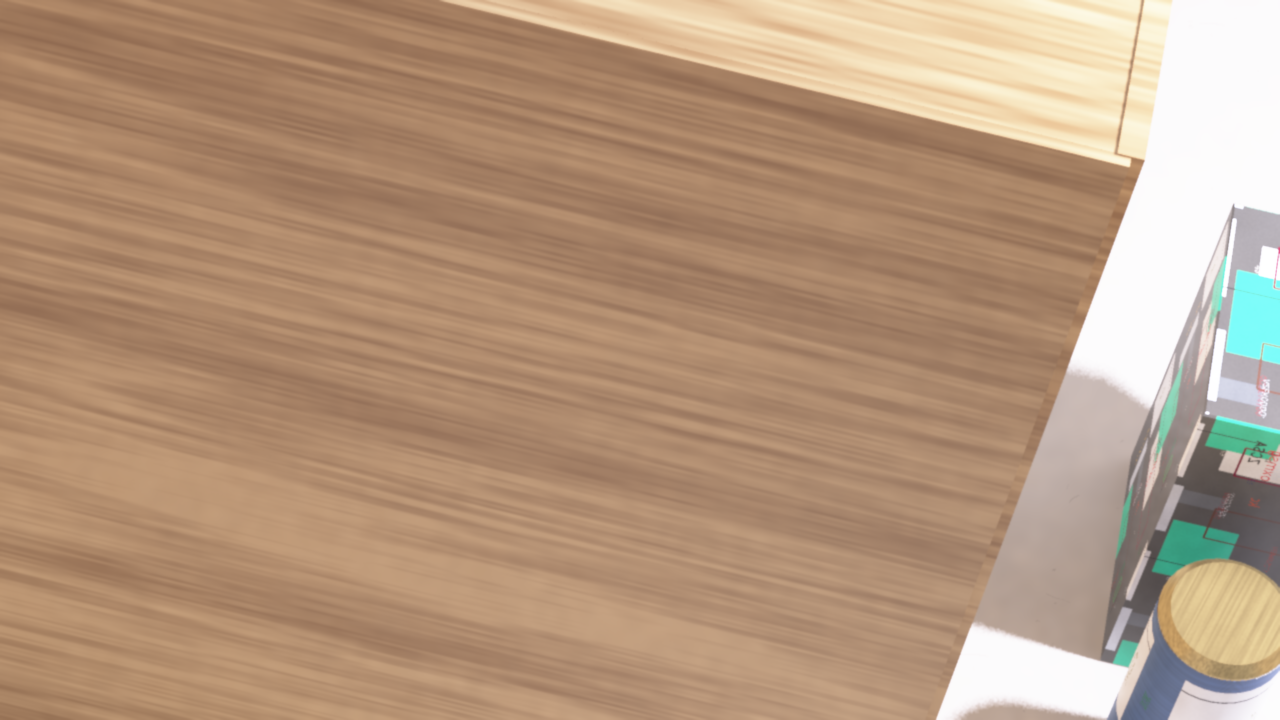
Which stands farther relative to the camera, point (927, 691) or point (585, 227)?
point (927, 691)

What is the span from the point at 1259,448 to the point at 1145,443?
158 millimetres

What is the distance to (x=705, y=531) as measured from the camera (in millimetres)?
1676

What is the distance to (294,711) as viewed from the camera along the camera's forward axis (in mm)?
1826

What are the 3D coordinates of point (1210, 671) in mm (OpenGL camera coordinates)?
(213, -116, -1873)

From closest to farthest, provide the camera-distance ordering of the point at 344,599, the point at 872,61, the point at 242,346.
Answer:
the point at 872,61, the point at 242,346, the point at 344,599

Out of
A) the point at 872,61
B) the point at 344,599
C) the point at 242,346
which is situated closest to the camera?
the point at 872,61

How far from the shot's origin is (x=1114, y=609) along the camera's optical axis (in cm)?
201.4

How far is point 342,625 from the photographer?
1771 mm

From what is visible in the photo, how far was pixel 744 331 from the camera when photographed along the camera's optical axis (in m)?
1.579

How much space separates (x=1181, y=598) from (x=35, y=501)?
440 mm

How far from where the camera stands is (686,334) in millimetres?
1587

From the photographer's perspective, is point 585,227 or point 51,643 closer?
point 585,227

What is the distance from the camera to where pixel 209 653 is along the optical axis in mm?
1804

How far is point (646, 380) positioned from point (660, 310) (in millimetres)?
40

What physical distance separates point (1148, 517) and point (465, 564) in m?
0.359

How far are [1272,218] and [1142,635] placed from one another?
0.168 metres

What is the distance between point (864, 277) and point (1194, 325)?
446mm

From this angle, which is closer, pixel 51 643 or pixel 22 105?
pixel 22 105

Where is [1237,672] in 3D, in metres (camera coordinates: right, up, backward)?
(0.223, -0.117, -1.873)

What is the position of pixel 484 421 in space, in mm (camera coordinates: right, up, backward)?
(-51, -20, -1649)

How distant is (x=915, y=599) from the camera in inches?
66.35

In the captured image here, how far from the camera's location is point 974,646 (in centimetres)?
202.0
